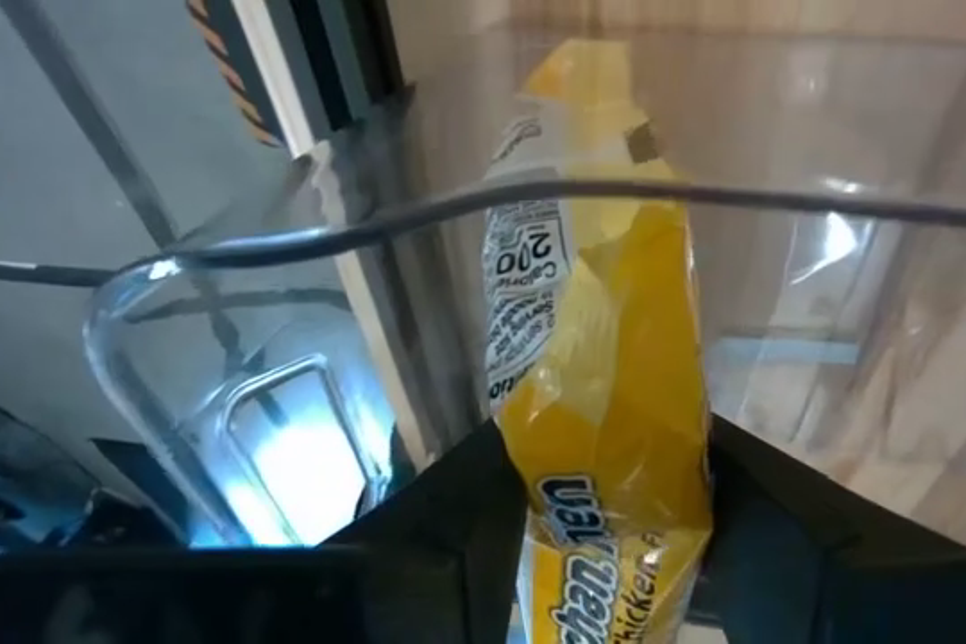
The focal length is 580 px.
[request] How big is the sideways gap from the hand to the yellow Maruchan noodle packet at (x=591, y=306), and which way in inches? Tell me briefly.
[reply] Looks like 0.2 inches left.
